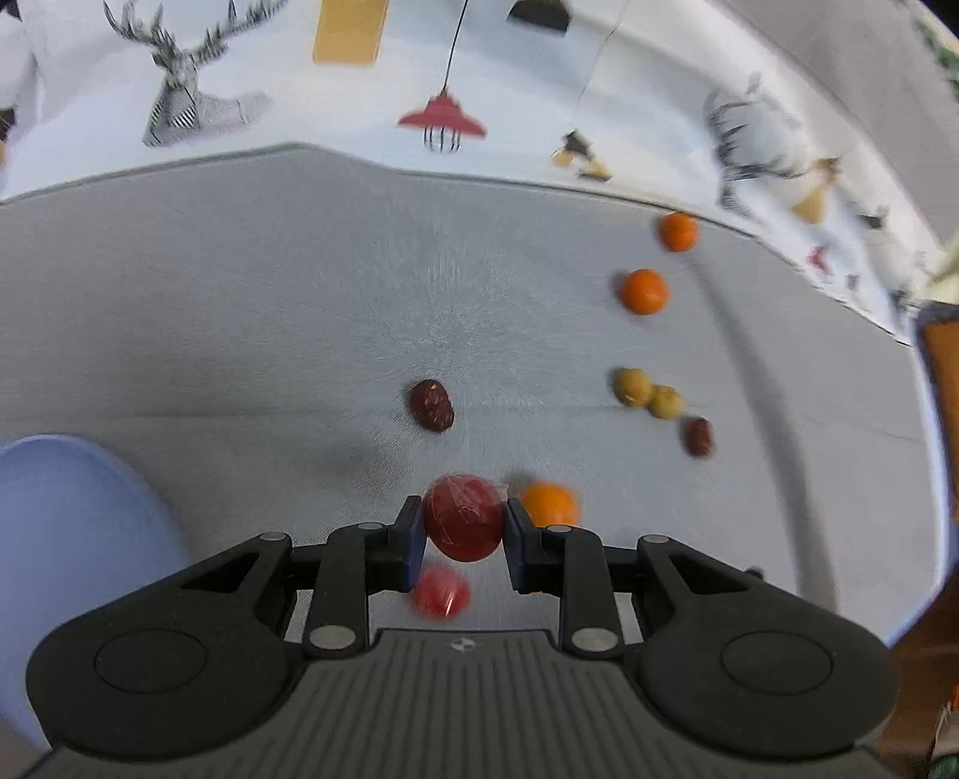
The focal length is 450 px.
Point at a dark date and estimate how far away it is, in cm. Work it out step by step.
Location: (432, 406)
Edges: (420, 381), (441, 433)
Apparent size = √((441 − 420)² + (433 − 381)²) = 56 px
True size ≈ 3.2 cm
Distance = focal length × true size ÷ apparent size = 450 × 3.2 ÷ 56 = 25.7 cm
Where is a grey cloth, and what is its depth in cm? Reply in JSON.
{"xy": [300, 300], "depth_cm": 26.3}
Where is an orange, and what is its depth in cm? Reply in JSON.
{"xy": [550, 504], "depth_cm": 24.1}
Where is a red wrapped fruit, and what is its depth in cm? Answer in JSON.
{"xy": [465, 537], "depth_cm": 12.9}
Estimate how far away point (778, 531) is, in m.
0.319
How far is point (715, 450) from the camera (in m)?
0.324
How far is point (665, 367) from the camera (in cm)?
33.4
